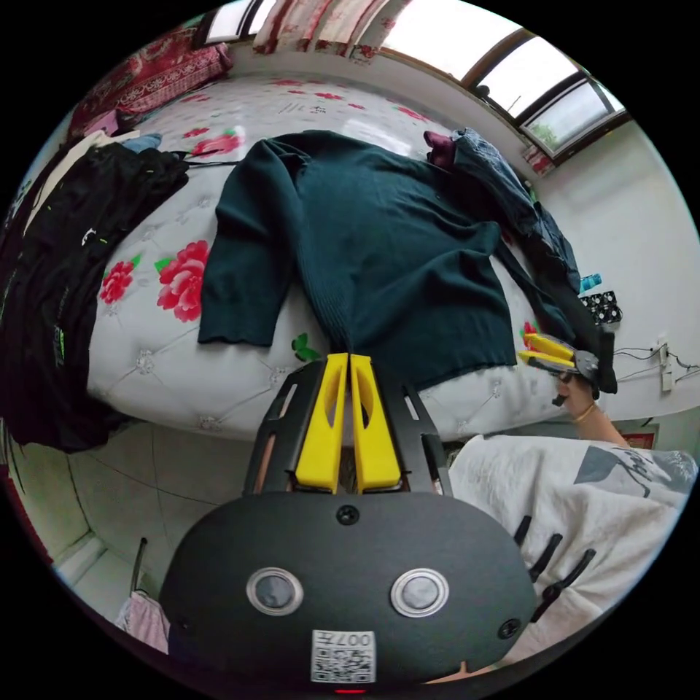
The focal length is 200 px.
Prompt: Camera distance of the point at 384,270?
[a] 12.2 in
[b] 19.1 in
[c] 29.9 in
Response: [a] 12.2 in

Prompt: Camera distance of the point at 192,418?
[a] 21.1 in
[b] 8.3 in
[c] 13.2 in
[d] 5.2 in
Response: [b] 8.3 in

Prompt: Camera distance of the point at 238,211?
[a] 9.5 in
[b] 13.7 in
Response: [a] 9.5 in

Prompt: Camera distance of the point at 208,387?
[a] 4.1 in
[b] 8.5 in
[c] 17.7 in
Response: [b] 8.5 in

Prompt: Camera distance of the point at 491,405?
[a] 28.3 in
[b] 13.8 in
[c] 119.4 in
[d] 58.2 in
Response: [b] 13.8 in

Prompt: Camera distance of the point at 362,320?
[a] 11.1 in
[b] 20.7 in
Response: [a] 11.1 in

